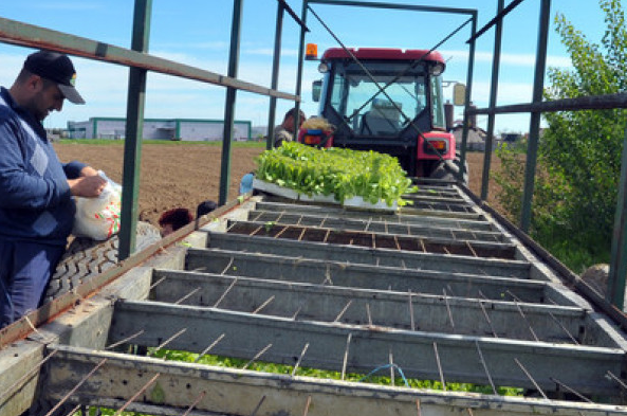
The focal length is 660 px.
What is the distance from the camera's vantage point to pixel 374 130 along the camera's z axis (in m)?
8.38

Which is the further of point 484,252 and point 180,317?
point 484,252

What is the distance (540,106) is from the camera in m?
4.19

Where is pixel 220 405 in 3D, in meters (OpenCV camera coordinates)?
(-0.27, 0.58, 1.96)

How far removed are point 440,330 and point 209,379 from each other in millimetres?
1230

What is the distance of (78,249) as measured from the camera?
359 cm

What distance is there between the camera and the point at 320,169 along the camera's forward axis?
498 centimetres

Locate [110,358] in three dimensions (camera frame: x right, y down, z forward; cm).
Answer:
(-61, 45, 200)

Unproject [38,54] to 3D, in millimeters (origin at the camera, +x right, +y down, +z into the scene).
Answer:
(-1369, -763, 3239)

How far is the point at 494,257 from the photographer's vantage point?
404cm

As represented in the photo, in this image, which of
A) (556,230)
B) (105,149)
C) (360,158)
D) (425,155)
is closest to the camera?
(360,158)

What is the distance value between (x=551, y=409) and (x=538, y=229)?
856cm

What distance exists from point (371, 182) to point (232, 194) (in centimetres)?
1087

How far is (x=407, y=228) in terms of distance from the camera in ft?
14.7

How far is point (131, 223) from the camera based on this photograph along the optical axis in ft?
9.77

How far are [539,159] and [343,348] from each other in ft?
29.8

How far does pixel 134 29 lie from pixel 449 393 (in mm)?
1977

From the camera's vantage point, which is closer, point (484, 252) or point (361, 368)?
point (361, 368)

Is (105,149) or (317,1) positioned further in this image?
(105,149)

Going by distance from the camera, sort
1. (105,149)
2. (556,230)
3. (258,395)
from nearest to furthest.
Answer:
(258,395)
(556,230)
(105,149)

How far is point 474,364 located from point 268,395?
0.81 m

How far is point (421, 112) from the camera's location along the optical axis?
8312 millimetres

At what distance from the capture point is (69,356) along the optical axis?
2025 mm
